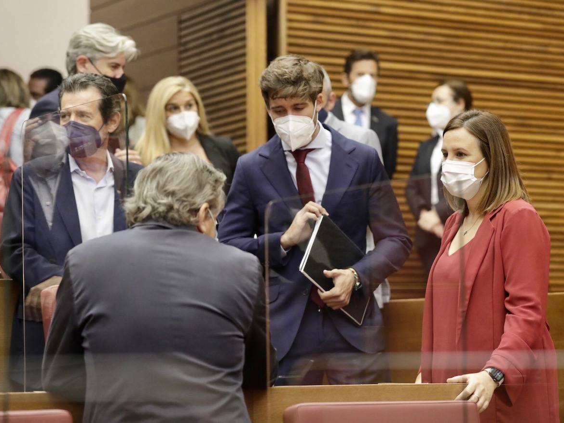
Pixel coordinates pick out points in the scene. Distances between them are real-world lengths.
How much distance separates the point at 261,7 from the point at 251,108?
682mm

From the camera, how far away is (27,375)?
15.0ft

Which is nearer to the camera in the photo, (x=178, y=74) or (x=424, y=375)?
(x=424, y=375)

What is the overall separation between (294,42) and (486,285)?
21.5 ft

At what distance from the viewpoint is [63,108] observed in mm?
5943

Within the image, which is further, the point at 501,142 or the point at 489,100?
the point at 489,100

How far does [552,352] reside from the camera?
4984 millimetres

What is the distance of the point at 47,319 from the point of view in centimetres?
497

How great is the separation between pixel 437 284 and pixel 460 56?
24.5 feet

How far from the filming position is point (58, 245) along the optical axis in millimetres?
5385

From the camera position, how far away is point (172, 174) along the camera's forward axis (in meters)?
4.44

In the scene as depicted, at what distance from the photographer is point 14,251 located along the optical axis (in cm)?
546

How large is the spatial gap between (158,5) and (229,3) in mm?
1021

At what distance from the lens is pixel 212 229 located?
4567mm

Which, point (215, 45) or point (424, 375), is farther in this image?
point (215, 45)

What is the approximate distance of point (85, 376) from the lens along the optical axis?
420 centimetres

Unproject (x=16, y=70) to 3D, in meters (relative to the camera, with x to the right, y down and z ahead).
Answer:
(-1.67, -0.89, 10.65)

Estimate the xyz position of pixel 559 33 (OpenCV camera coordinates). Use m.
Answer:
(2.11, -1.36, 12.89)

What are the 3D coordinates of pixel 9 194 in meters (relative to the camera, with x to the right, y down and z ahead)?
(-0.90, -0.06, 5.58)

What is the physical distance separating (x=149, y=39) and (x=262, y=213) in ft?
22.0

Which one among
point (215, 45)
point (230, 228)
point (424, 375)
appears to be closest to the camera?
point (424, 375)

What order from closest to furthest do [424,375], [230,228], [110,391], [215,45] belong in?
[110,391]
[424,375]
[230,228]
[215,45]

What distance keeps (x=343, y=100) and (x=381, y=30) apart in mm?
1881
